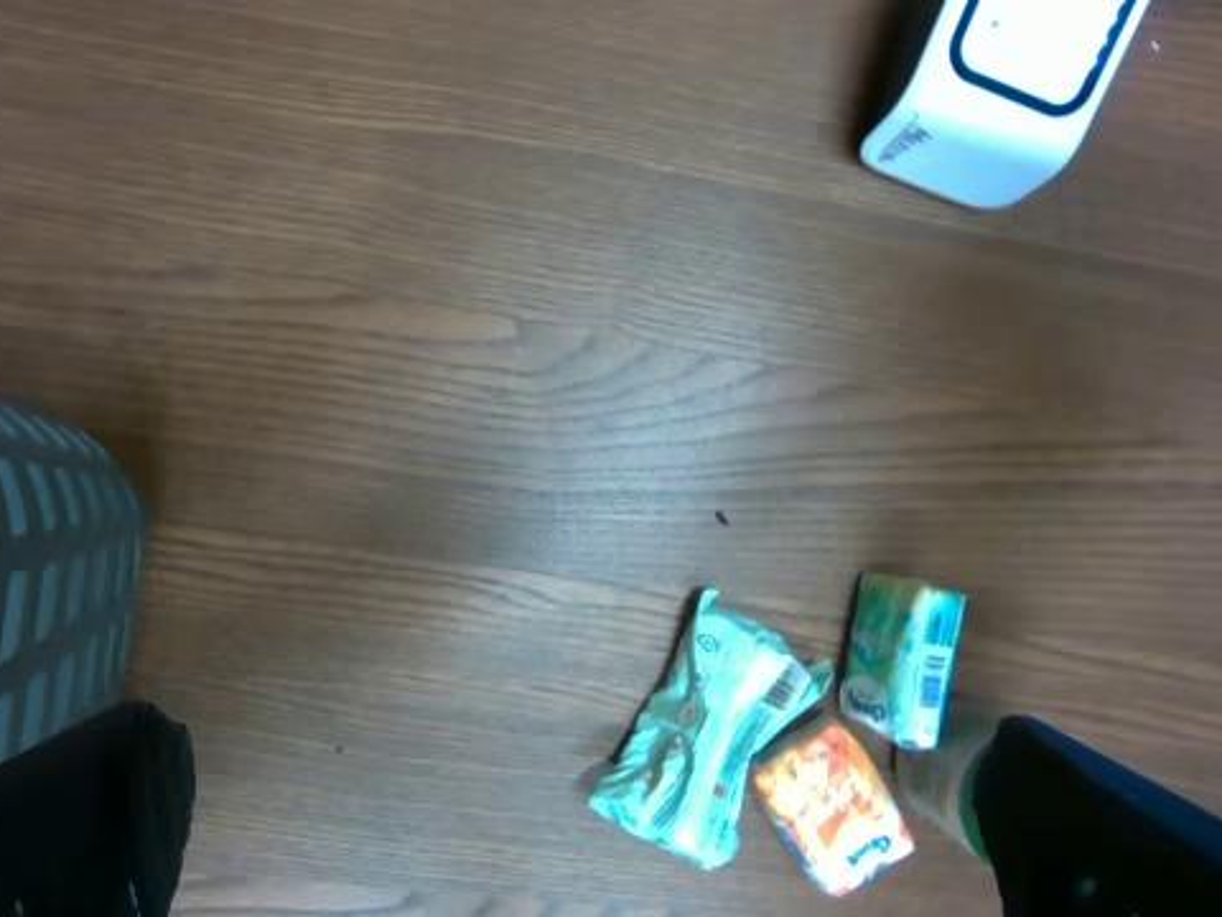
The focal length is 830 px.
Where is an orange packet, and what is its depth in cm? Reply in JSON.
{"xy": [818, 785], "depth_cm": 40.4}
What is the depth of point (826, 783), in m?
0.405
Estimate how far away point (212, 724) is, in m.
0.392
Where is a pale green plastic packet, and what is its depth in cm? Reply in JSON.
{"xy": [739, 686], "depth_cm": 39.6}
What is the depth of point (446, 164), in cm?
40.8
